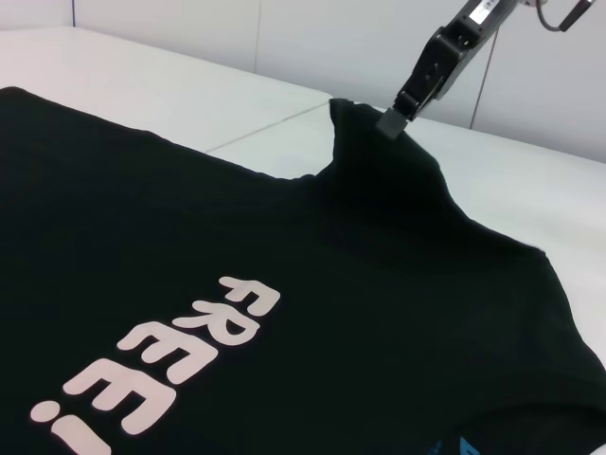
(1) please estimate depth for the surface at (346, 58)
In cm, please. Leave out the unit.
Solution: 90.2
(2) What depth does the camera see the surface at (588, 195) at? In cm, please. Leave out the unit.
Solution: 65.0
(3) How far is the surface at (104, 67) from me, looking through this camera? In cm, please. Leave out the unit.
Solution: 86.5
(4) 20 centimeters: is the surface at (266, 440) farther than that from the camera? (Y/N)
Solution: Y
